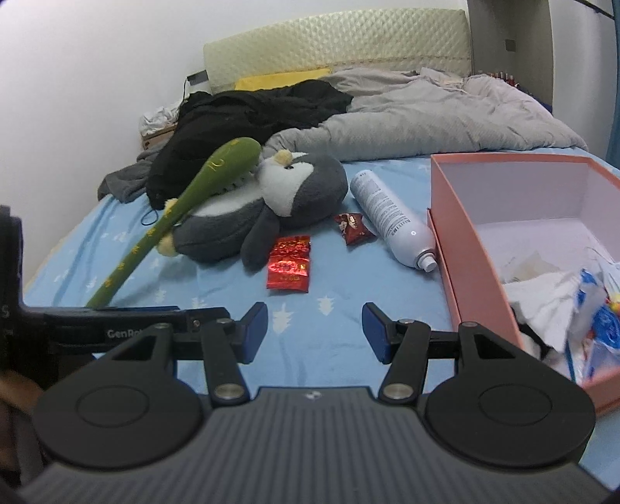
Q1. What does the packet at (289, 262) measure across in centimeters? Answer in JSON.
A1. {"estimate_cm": 5.9}

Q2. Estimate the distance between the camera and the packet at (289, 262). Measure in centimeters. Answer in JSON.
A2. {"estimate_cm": 39.7}

